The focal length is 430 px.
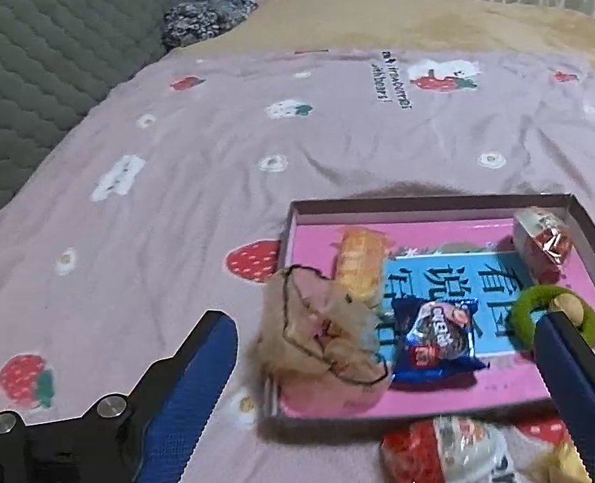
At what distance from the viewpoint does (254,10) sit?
1294mm

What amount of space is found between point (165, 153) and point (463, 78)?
51.8cm

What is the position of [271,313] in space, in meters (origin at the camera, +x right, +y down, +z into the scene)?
(-0.019, 0.049, 0.293)

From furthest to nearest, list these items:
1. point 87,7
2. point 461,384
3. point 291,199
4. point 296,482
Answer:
point 87,7
point 291,199
point 461,384
point 296,482

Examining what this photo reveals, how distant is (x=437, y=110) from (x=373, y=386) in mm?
457

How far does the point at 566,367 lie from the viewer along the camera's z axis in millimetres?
84

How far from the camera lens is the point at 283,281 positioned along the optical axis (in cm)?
30.3

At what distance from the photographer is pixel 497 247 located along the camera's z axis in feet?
1.293

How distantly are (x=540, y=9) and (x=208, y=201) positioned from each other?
1.423m

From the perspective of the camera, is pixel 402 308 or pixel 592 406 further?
pixel 402 308

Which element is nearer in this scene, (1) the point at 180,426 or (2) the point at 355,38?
(1) the point at 180,426

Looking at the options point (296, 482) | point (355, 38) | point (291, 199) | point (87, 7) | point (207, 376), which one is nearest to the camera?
point (207, 376)

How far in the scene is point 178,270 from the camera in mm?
417

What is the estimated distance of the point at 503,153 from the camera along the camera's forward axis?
49.3cm

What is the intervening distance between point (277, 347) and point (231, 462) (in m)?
0.093

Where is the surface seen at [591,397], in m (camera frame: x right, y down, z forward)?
(0.059, 0.035, 0.071)

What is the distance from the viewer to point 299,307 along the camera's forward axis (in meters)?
0.304

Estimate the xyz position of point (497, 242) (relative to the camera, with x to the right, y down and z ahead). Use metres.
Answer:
(0.199, 0.003, 0.399)

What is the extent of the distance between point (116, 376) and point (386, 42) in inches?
34.98

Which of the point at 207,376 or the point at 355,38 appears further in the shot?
the point at 355,38

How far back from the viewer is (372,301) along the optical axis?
0.347 metres

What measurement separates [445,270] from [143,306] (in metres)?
0.285

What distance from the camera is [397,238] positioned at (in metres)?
0.421
